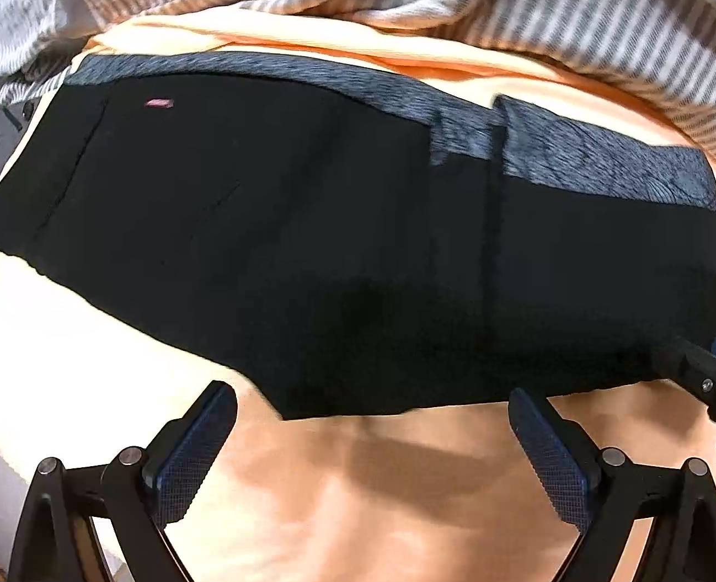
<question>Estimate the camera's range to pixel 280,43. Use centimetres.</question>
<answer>22.8 cm</answer>
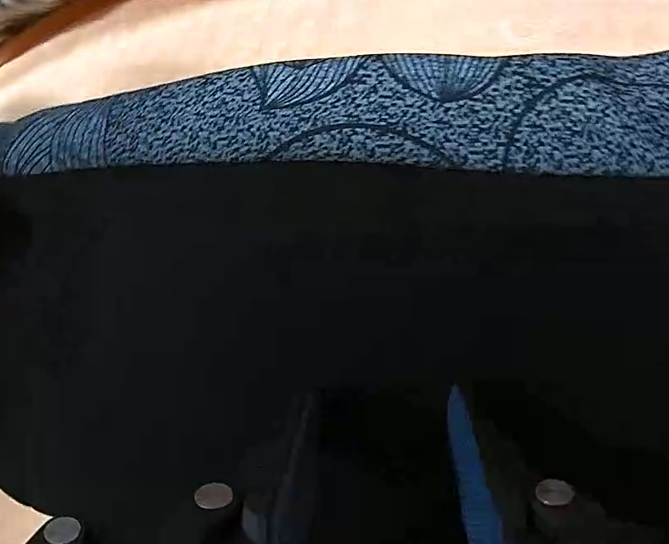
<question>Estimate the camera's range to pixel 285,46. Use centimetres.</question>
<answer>16.8 cm</answer>
